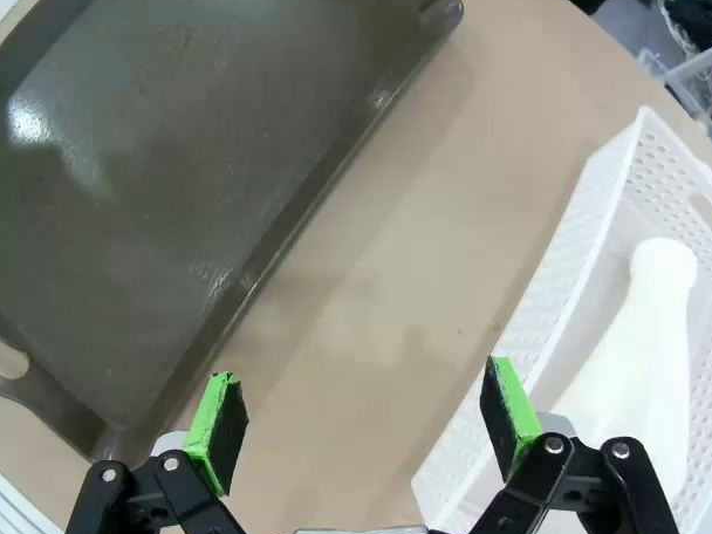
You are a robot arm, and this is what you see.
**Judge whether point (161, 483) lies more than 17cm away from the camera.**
no

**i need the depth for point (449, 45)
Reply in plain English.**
Maybe 28.1cm.

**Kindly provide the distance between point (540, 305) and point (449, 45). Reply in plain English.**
Close to 19.6cm.

